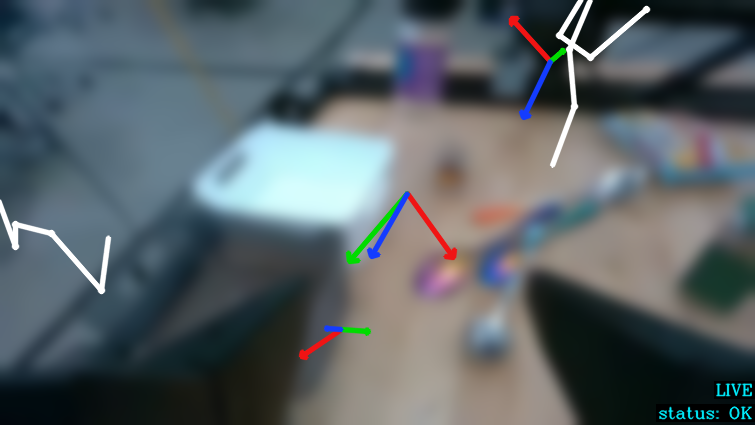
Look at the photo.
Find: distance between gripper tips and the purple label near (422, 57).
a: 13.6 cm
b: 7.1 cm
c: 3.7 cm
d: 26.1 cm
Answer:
d
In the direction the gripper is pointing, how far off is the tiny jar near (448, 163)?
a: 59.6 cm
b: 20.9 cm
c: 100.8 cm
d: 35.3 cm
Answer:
d
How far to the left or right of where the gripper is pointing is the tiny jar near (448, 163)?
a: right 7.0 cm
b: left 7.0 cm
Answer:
a
